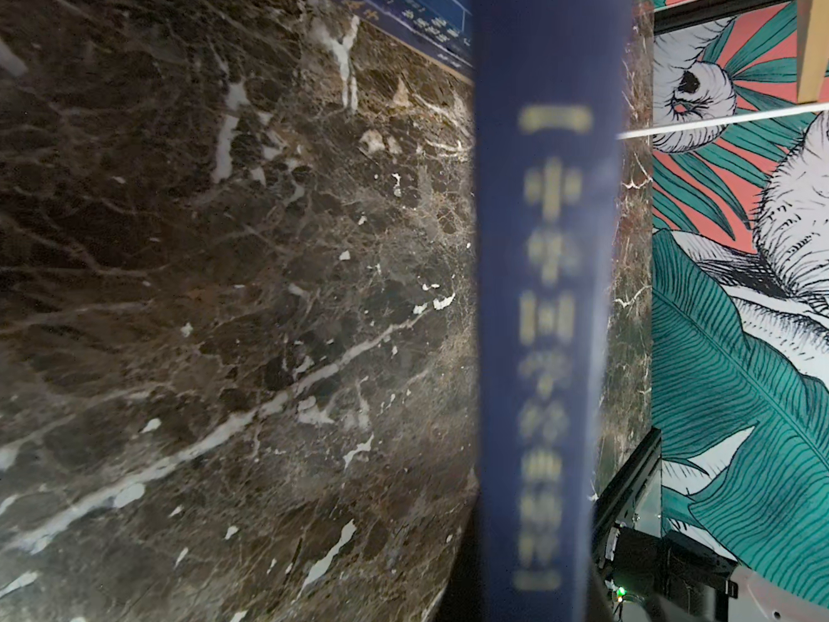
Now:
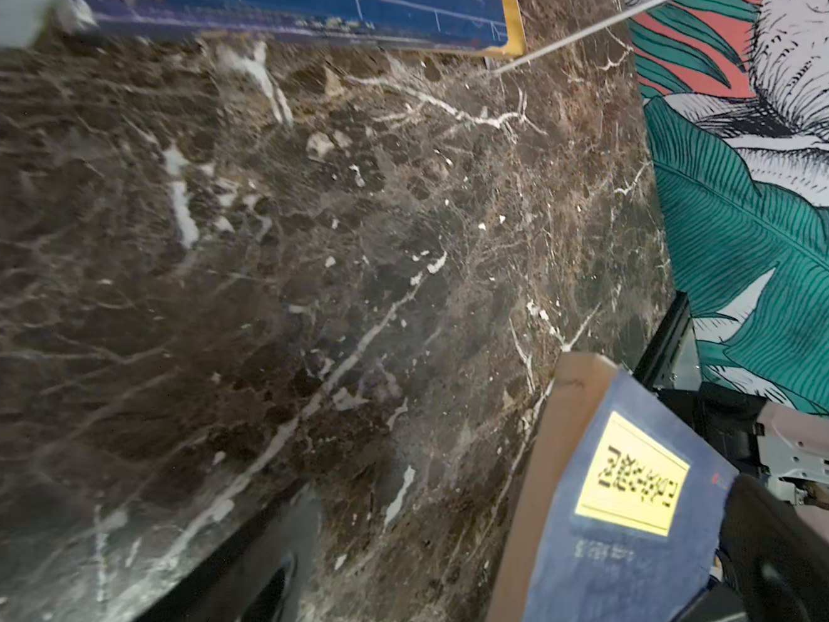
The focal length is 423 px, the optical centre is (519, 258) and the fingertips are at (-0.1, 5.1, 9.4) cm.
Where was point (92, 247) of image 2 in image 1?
[122, 140]
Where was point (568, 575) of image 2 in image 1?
out of view
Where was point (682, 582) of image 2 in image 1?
out of view
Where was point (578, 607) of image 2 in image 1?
out of view
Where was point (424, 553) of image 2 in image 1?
out of view
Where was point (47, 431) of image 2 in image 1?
out of view
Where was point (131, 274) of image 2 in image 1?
[148, 183]
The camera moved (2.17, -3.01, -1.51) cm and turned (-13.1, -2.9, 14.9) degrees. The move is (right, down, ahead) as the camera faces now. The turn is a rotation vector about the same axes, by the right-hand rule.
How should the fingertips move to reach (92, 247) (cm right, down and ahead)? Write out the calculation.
Match in image 1: (122, 140)
Lens distortion: small
Without the rotation = (122, 140) rotated by (13.1, 2.9, -14.9) degrees = (108, 147)
Disparity in y = 147 - 247 = -100 px
Pixels from centre = 147 - 258 = -111 px
Depth = (focal length * move down - pixels from centre * move ahead) / disparity = (423 * (-3.01) - (-111) * (-1.51)) / (-100) = (-1273.23 - 167.61) / (-100) = -1440.84 / (-100) = 14.4 cm
Right of the camera = (x - centre x) * depth / focal length = (92 - 519) * 14.4 / 423 = -14.5 cm
Down from the camera = (y - centre y) * depth / focal length = (247 - 258) * 14.4 / 423 = -0.4 cm
From the fingertips = (right, down, depth) - fingertips = (-14.5, -0.4, 14.4) - (-0.1, 5.1, 9.4) = (-14.4, -5.5, 5.0) cm
If I closed now, would that point be between the fingertips? no
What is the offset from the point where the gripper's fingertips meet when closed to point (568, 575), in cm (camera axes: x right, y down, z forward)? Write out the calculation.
Match in image 1: out of view, so can't triangulate
Estimated depth ~ 12.8 cm
Right of the camera ~ 1.5 cm
Down from the camera ~ 9.0 cm
From the fingertips = (right, down, depth) - fingertips = (1.5, 9.0, 12.8) - (-0.1, 5.1, 9.4) = (1.6, 3.9, 3.4) cm
If I closed now, would that point be between the fingertips? no
